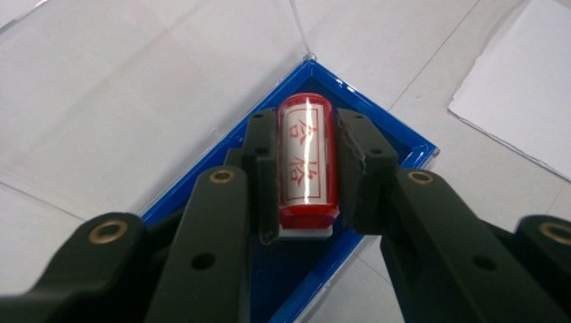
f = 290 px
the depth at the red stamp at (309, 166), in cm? 10
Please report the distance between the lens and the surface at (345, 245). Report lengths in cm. 13
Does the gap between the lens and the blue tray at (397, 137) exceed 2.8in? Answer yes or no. yes
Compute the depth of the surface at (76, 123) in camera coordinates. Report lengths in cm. 18
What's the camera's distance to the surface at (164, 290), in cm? 5
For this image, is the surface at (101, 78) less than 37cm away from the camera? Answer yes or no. yes
